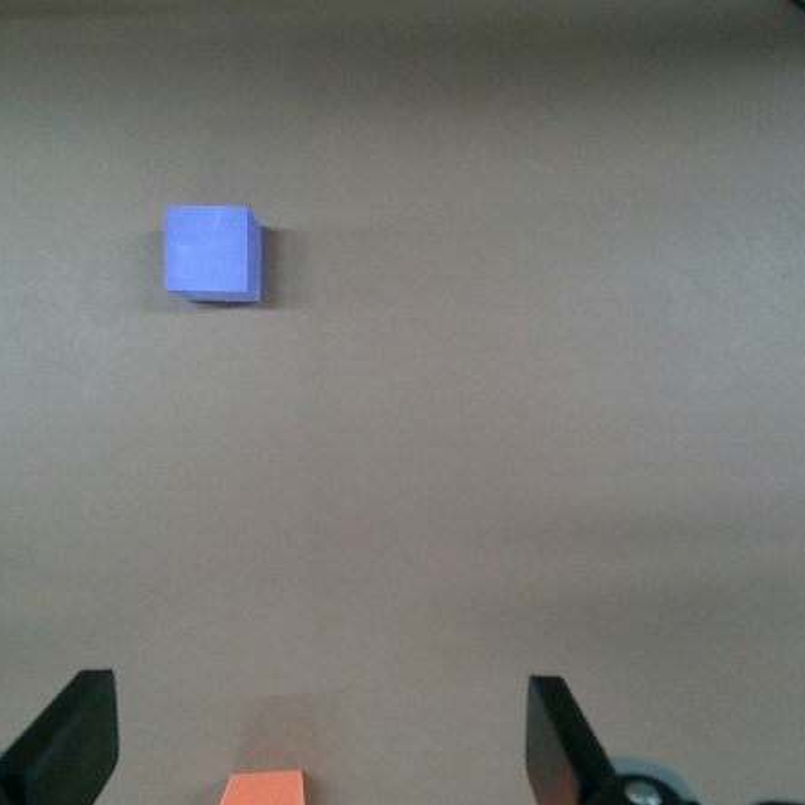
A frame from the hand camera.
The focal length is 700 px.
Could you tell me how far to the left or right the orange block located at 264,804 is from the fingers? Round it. 7cm to the left, approximately.
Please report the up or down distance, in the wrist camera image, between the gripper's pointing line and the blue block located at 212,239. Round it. Should be 16cm up.
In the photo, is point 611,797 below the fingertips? Yes.
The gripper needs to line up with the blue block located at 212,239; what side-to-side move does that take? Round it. 10cm to the left or so.
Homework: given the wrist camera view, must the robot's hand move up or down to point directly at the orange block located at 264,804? It has to go down to point at the orange block located at 264,804.
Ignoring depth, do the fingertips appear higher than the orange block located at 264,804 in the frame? Yes.
